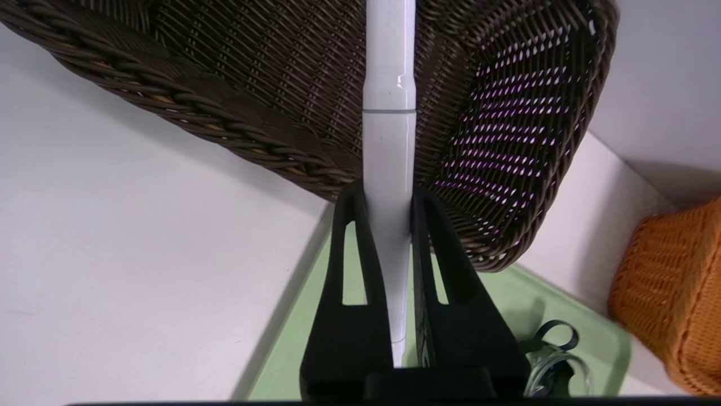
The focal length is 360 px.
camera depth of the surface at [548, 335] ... 37 cm
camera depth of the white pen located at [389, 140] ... 12 cm
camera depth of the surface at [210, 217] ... 26 cm
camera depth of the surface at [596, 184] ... 40 cm
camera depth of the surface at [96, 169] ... 23 cm
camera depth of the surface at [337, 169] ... 18 cm
